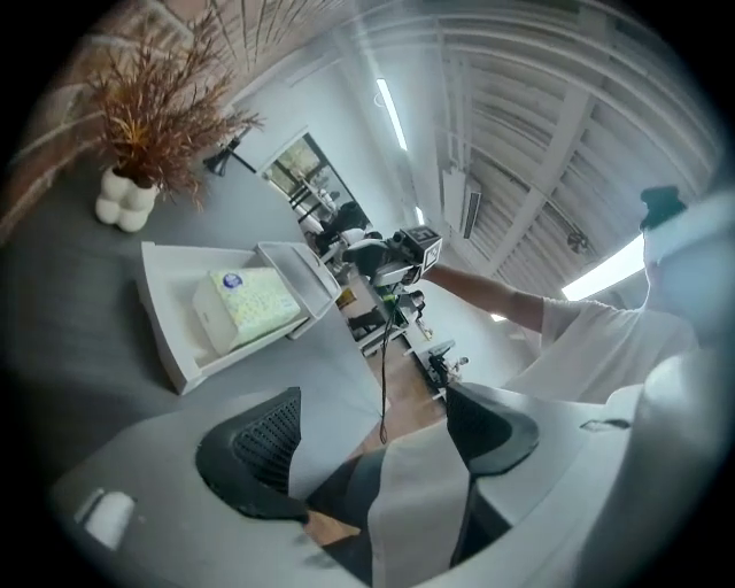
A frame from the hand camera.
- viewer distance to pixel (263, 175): 2.692m
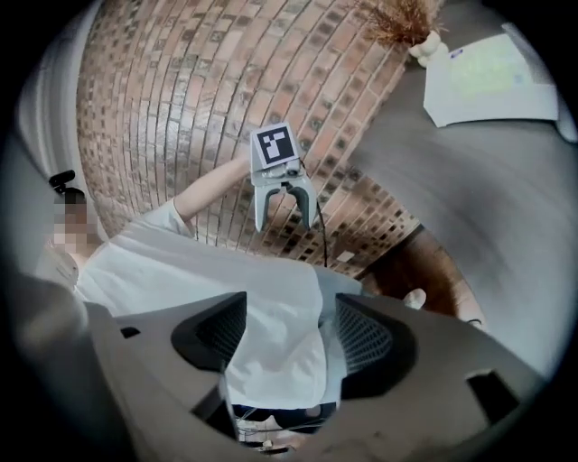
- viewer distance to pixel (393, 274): 0.825m
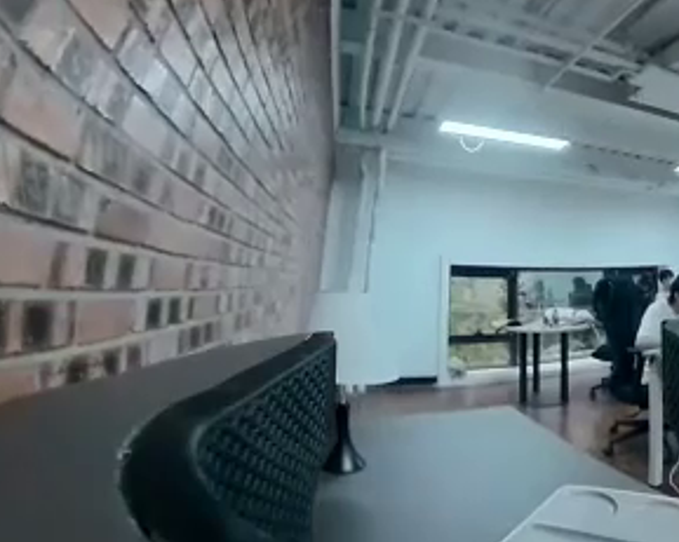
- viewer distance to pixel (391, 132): 3.160m
